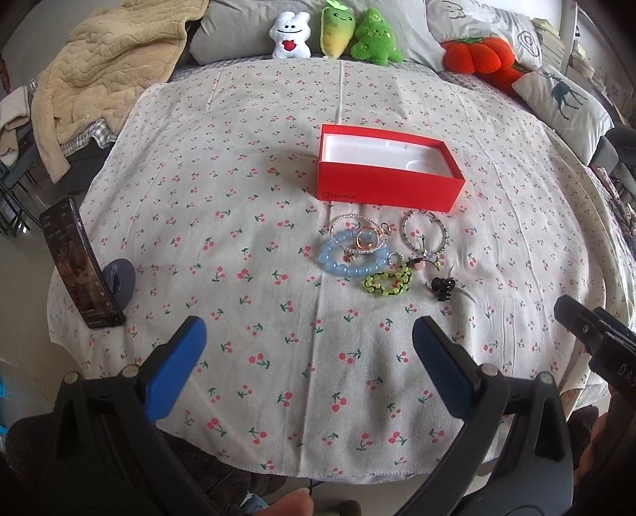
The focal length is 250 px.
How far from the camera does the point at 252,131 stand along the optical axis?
0.38 meters

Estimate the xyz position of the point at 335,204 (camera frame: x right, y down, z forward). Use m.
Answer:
(0.033, -0.055, 0.291)

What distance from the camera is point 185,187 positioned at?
316mm

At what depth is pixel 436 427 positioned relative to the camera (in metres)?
0.15

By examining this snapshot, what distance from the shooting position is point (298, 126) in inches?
14.63

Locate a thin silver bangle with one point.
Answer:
[425, 237]

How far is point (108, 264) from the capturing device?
0.27 meters

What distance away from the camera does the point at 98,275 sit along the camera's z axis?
195mm

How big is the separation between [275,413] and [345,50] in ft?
2.80

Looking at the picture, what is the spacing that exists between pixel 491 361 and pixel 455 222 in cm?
17.6

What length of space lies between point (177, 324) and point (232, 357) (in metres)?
0.07

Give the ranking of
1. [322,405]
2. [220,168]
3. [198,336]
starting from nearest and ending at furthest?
[198,336]
[322,405]
[220,168]

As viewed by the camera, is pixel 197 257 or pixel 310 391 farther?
pixel 197 257

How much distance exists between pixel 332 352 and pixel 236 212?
0.631ft

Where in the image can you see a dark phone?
(82, 268)

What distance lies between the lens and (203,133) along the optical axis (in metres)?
0.39

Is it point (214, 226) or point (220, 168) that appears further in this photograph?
point (220, 168)

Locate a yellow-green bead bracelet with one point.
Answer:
(388,282)

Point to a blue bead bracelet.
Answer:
(353, 260)

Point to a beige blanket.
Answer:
(103, 68)

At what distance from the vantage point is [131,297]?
0.794ft

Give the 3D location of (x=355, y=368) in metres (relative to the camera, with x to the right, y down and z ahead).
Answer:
(0.041, 0.101, 0.189)

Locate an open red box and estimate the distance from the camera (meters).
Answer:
(388, 183), 0.259 meters
